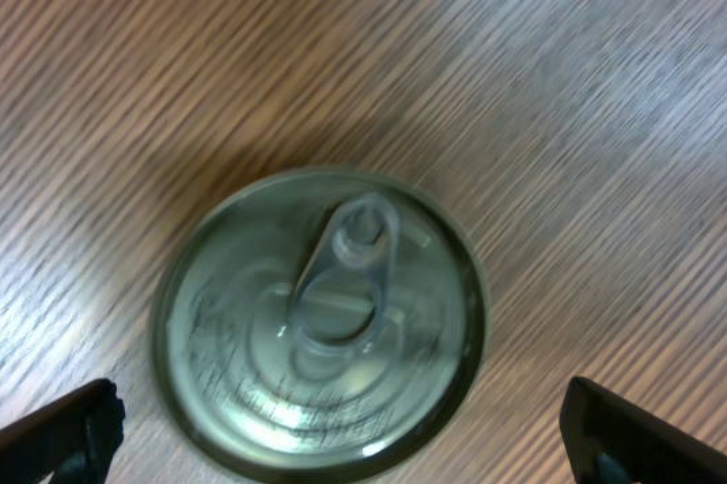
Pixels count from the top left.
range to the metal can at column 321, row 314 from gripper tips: 1.9 centimetres
